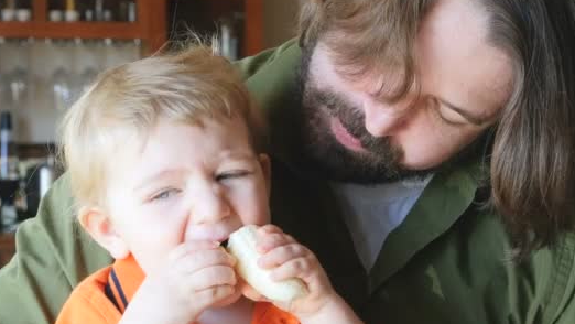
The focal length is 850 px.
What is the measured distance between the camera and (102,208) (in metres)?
1.13

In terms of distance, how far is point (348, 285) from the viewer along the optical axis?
1278 mm

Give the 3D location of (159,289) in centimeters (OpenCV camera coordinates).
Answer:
(-15, 15, 101)

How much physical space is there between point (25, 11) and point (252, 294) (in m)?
3.02

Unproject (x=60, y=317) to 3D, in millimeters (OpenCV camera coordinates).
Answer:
(-304, 208, 1138)

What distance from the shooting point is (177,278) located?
0.99 metres

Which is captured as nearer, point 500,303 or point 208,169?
point 208,169

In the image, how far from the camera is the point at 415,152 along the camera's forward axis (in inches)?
48.7

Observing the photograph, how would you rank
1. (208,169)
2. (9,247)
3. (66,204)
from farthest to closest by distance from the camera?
(9,247)
(66,204)
(208,169)

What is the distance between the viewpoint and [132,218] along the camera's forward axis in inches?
42.3

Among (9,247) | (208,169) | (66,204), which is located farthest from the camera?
(9,247)

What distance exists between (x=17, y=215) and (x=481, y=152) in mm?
2682

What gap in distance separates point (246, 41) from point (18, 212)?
1.29m

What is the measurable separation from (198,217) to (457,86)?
15.0 inches

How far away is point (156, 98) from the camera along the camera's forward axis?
1.10 m

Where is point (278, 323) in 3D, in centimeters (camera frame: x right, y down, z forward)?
(-1, 21, 111)

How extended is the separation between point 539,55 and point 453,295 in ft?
1.24

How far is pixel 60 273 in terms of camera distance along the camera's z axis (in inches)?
49.9

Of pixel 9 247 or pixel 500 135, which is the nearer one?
pixel 500 135

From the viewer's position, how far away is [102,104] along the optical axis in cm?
114

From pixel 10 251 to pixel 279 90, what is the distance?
7.99 ft

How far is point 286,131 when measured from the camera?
53.2 inches
